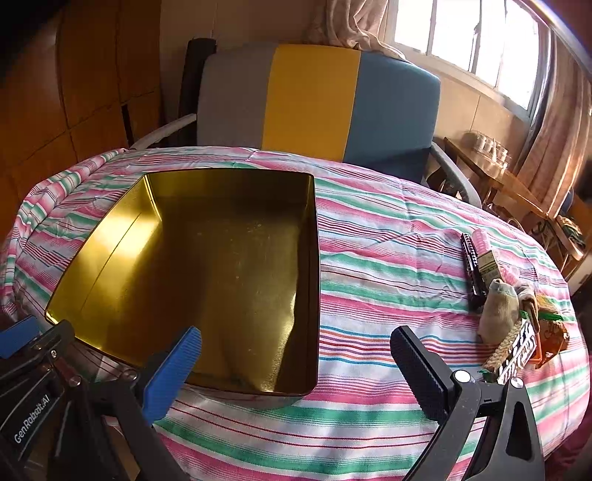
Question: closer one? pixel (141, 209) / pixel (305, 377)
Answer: pixel (305, 377)

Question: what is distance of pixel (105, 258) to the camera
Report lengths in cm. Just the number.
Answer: 22.2

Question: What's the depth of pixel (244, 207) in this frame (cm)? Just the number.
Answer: 30.9

